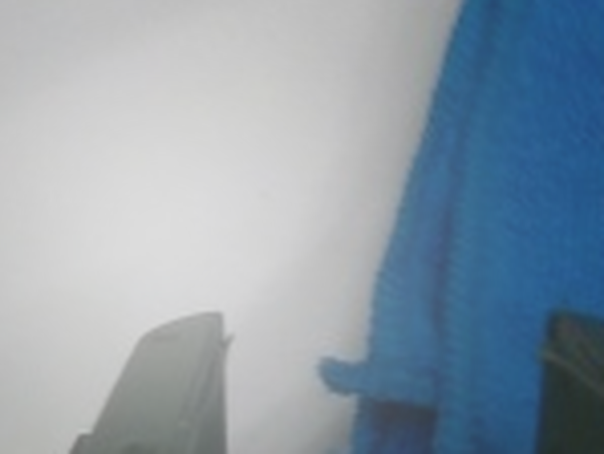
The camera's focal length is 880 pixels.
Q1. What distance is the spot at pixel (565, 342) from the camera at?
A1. 0.095 metres

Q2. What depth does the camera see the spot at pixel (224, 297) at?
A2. 0.149 metres

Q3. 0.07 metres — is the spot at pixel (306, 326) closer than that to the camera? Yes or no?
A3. No

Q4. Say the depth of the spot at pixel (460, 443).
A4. 0.110 metres

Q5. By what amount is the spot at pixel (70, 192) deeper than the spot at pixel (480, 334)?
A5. 0.025 metres

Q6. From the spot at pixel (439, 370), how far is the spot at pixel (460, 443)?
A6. 0.013 metres

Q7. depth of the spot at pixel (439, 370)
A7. 0.120 metres

